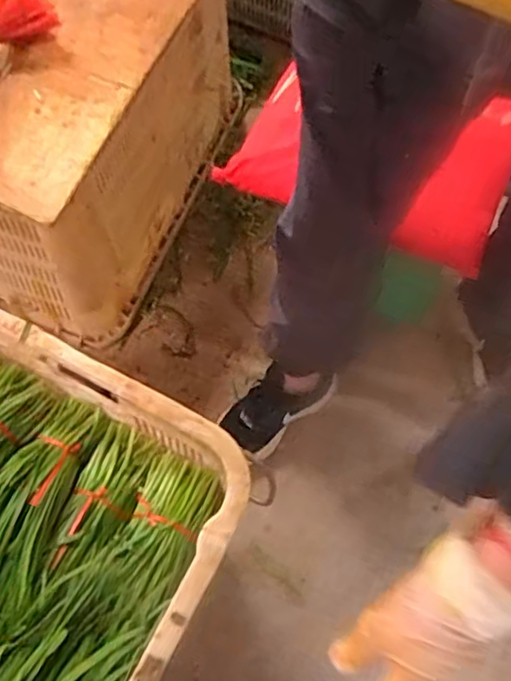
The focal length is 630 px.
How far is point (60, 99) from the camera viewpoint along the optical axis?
33.44 inches

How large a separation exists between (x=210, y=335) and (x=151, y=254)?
0.613 ft

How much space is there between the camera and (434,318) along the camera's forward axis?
1.081 meters

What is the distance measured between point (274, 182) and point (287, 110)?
0.104m

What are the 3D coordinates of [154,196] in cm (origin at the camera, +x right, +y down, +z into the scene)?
(-17.3, -23.9, 111.0)

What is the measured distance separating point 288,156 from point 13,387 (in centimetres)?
47.6

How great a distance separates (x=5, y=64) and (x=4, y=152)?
149 mm

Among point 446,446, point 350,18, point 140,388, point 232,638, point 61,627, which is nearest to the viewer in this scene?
point 350,18

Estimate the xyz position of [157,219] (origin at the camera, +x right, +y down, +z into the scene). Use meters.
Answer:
(-0.175, -0.207, 1.146)

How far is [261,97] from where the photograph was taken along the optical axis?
1.378 metres

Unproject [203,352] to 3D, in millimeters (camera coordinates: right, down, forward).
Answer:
(-92, 25, 1099)

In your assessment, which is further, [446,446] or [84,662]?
[446,446]

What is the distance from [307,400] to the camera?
3.257 ft

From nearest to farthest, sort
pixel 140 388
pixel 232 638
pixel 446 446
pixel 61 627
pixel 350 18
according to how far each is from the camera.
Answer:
pixel 350 18 < pixel 61 627 < pixel 140 388 < pixel 232 638 < pixel 446 446

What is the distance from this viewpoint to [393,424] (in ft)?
3.397

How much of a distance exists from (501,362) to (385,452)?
23.7 centimetres

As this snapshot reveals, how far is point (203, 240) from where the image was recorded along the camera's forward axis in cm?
119.0

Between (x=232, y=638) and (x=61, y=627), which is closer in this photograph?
(x=61, y=627)

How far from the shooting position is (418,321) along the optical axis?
108.6 centimetres

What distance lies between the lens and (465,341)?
3.481 feet

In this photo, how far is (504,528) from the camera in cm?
32.3

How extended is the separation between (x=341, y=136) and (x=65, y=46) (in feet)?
1.676

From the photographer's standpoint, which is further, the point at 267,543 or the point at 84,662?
the point at 267,543
